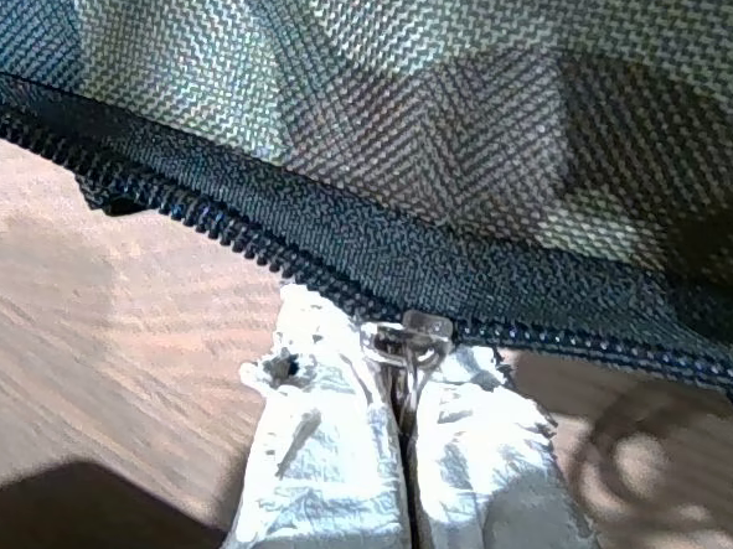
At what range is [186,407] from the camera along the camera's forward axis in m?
0.347

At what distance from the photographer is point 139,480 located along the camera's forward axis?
1.208 feet

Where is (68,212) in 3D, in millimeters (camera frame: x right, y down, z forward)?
(-133, -27, 352)

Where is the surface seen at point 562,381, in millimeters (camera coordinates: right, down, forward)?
(67, 37, 280)

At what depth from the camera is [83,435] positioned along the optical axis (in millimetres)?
377

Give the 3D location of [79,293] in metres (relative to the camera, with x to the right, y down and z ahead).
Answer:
(-0.131, 0.009, 0.358)

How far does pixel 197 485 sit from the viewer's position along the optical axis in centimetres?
35.6

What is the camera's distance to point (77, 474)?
1.256 ft

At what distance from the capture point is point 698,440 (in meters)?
0.266

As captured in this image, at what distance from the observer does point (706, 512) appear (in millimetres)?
270

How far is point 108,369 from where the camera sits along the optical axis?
36.1 centimetres

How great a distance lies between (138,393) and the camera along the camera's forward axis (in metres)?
0.357
